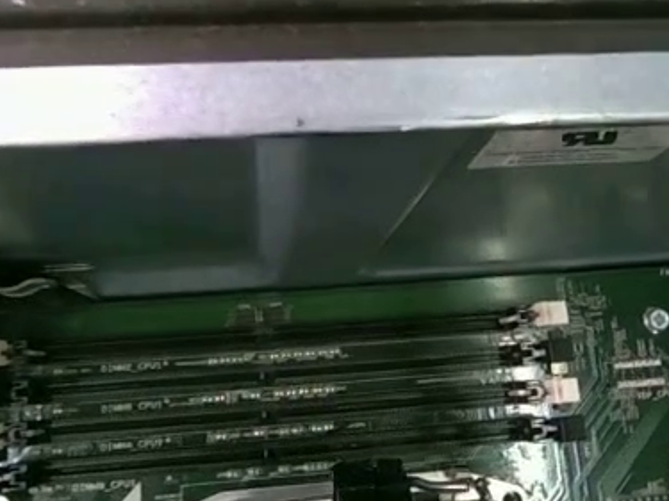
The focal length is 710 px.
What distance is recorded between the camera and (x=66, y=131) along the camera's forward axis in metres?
0.055

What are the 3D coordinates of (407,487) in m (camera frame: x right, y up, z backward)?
(0.014, -0.044, -0.133)

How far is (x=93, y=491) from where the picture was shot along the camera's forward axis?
7.41 inches

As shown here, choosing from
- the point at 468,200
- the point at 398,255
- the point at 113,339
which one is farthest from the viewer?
the point at 113,339

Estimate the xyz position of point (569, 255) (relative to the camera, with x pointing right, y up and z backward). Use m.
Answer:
(0.063, -0.001, -0.189)

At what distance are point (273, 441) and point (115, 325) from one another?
0.054 m

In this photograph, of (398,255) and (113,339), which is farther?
(113,339)

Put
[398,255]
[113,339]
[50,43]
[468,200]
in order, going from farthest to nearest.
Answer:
[113,339] → [398,255] → [468,200] → [50,43]

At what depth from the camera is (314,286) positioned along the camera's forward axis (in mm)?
198

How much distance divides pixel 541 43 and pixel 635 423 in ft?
0.578

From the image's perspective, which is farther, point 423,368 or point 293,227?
point 423,368

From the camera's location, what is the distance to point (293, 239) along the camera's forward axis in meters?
0.148

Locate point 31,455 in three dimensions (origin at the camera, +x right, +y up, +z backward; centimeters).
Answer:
(-7.8, -5.3, -18.4)

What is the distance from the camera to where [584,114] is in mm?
60

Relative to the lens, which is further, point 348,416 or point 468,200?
point 348,416

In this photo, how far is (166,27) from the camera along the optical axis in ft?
0.190

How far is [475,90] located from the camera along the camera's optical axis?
6.0cm

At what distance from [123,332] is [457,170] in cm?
12.2

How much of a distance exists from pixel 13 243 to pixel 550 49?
11.7 cm

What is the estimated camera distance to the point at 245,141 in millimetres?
58

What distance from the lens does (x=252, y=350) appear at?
199mm

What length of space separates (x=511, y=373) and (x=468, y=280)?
0.029 meters
